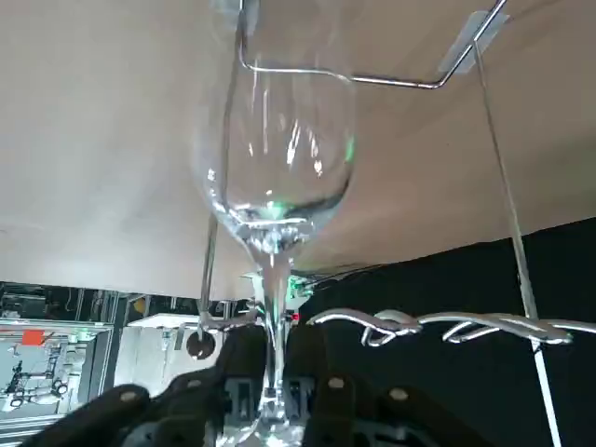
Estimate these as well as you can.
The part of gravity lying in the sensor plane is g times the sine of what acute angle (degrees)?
70
